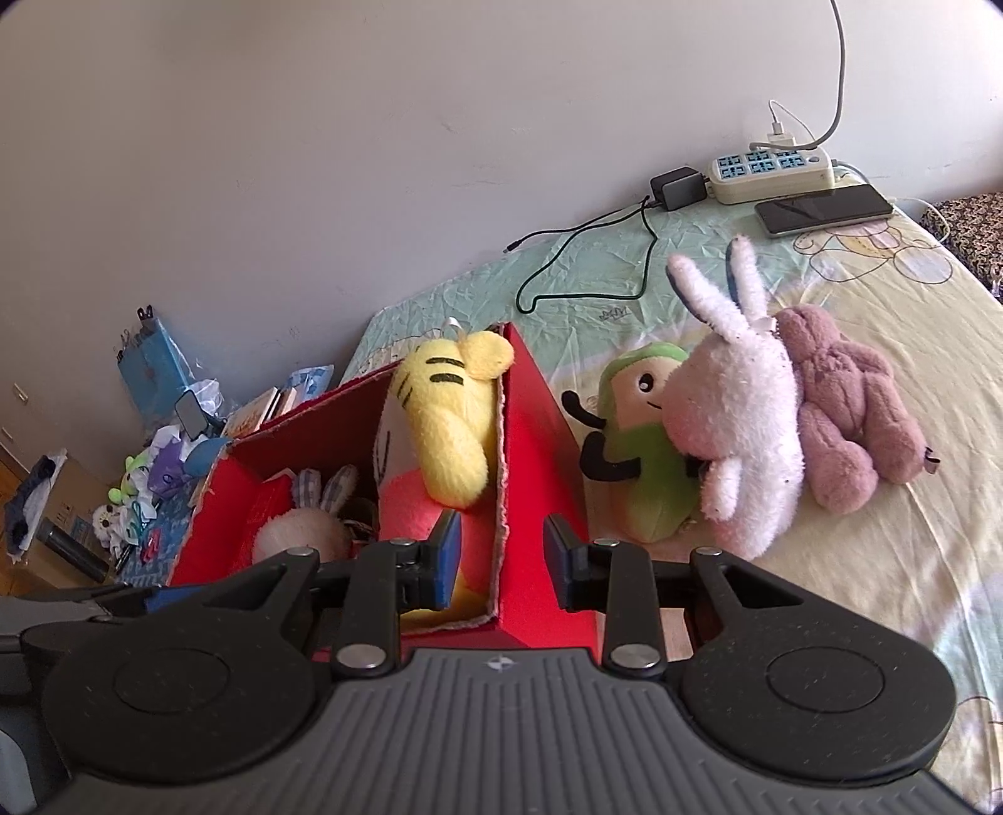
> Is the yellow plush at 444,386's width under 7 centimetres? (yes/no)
Yes.
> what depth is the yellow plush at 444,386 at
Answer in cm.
Somewhere near 22.7 centimetres.
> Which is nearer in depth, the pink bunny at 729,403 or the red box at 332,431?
Looks like the pink bunny.
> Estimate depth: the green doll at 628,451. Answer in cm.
Maybe 27.2 centimetres.
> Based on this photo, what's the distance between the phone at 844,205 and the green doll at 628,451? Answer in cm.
Roughly 42.6 centimetres.
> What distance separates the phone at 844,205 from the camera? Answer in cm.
Roughly 39.3 centimetres.
